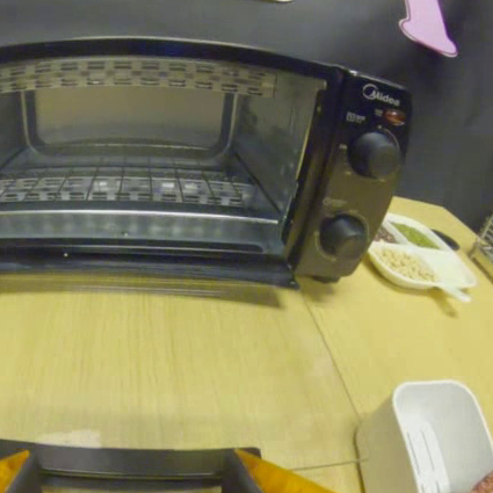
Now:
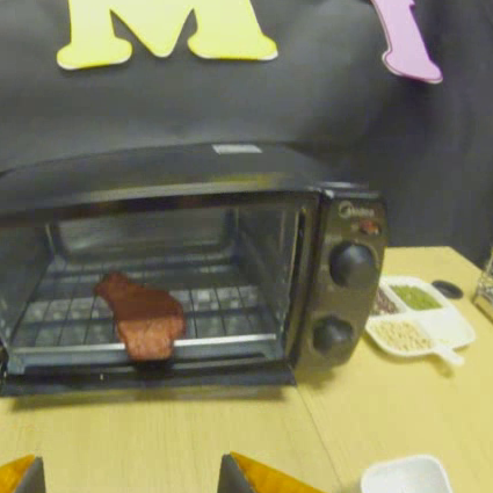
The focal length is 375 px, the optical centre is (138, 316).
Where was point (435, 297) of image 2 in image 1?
[435, 241]
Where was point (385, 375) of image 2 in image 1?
[388, 300]
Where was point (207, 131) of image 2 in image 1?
hidden
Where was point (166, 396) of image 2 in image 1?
[142, 285]
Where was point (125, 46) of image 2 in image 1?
out of view
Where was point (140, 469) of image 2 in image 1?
[104, 369]
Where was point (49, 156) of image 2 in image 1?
hidden
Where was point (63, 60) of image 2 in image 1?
out of view
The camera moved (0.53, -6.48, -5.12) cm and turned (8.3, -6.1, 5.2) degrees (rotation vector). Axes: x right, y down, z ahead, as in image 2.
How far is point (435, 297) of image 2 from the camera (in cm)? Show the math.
Match in image 1: (435, 241)
Lens distortion: too large to triangulate
Depth by eye ≈ 36.7 cm
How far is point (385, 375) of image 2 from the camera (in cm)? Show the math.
Match in image 1: (388, 300)
Lens distortion: too large to triangulate
Depth by eye ≈ 30.2 cm
